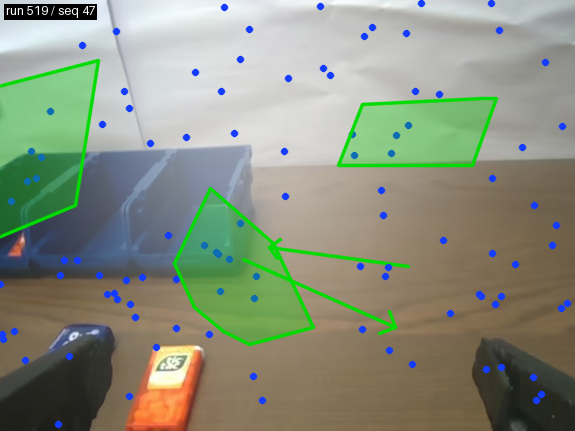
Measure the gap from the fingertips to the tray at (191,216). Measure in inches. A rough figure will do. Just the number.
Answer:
16
